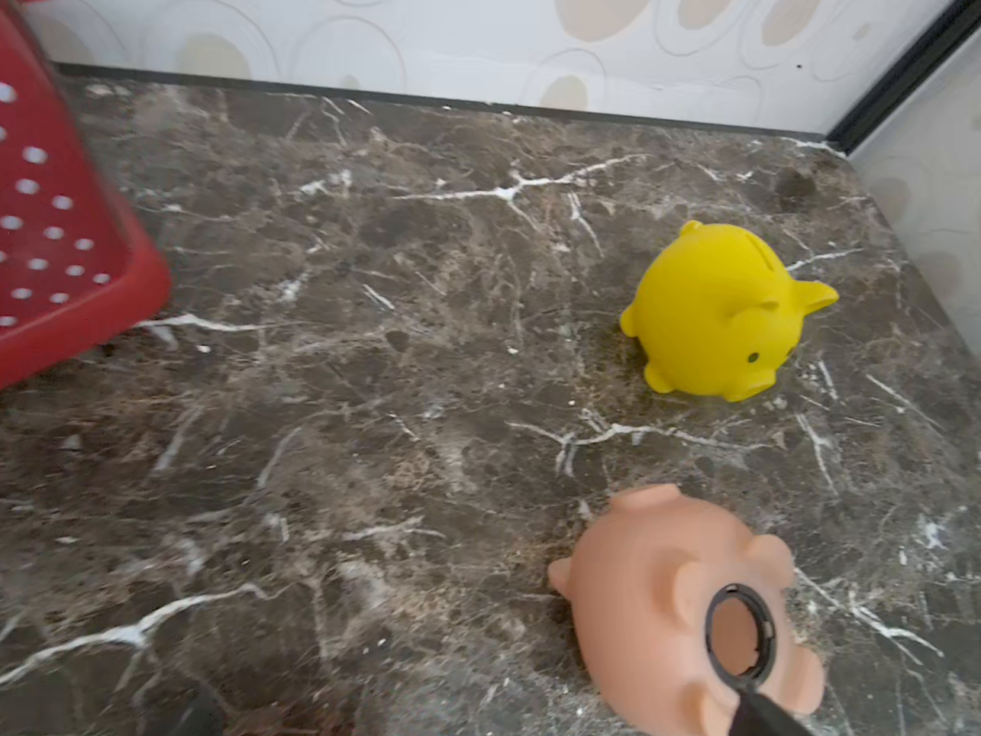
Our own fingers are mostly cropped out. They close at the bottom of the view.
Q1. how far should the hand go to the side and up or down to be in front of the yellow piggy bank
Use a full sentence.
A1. The in-plane displacement between the gripper axis and the yellow piggy bank amounts to 15.9 centimetres to the right and 0.1 centimetres up.

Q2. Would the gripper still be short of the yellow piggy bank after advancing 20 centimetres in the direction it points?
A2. Yes.

